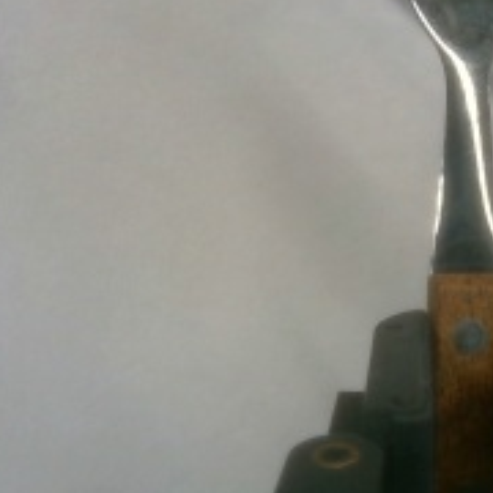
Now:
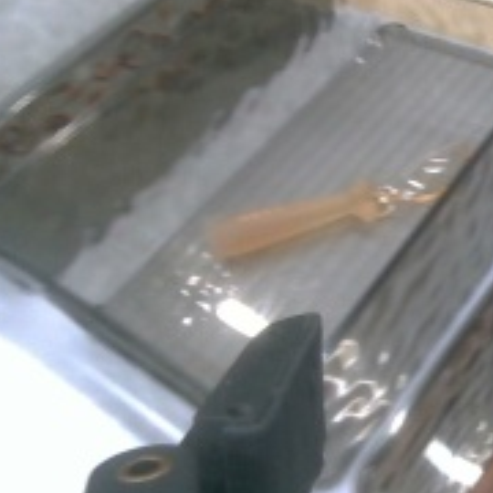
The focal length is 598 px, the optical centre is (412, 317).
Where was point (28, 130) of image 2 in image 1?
out of view
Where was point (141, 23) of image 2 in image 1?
out of view
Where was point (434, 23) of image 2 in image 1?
out of view
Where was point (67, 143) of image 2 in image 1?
out of view
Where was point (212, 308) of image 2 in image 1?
out of view
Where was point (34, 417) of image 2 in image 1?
out of view
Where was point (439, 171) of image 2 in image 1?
out of view
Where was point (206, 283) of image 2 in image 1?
out of view
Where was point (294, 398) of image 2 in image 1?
on the gripper
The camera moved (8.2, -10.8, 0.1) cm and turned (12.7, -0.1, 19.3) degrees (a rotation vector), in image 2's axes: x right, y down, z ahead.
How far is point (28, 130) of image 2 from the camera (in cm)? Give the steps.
In image 1: out of view, so can't triangulate
Depth ≈ 25.3 cm
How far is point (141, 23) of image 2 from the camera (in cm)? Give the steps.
In image 1: out of view, so can't triangulate
Depth ≈ 27.5 cm
